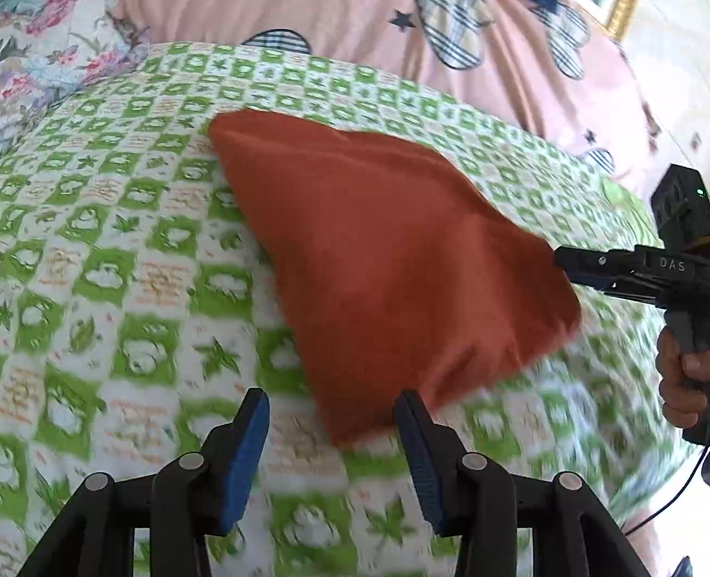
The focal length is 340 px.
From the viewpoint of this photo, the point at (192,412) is 144 millimetres away.
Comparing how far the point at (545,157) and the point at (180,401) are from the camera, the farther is the point at (545,157).
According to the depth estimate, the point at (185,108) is 344 millimetres from the camera.
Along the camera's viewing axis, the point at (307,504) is 129 millimetres out.
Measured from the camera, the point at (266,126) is 298 millimetres away.
